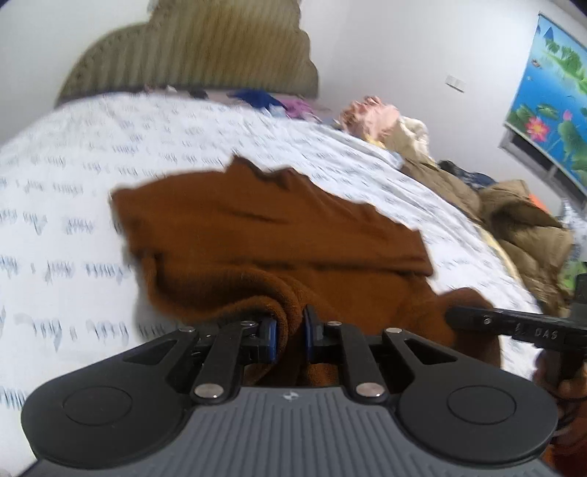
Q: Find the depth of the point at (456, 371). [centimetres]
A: 6.1 centimetres
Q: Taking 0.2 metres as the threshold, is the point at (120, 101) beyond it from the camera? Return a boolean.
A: True
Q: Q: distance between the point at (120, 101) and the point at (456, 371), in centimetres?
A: 82.2 centimetres
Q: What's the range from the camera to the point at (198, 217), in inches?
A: 12.3 inches
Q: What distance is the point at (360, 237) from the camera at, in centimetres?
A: 39.6 centimetres
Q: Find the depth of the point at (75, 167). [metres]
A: 0.300 metres
